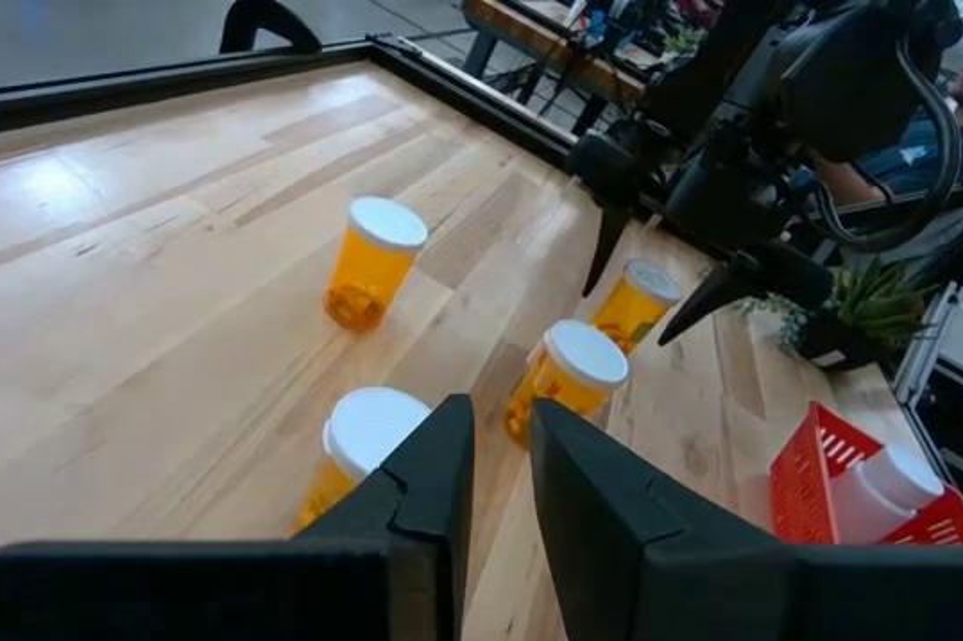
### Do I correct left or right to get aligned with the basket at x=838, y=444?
Looks like right.

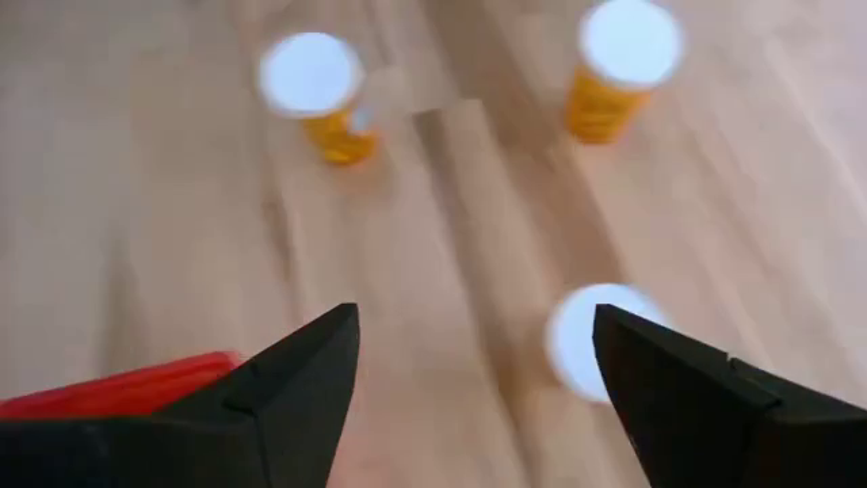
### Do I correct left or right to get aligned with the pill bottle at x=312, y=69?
Looks like left.

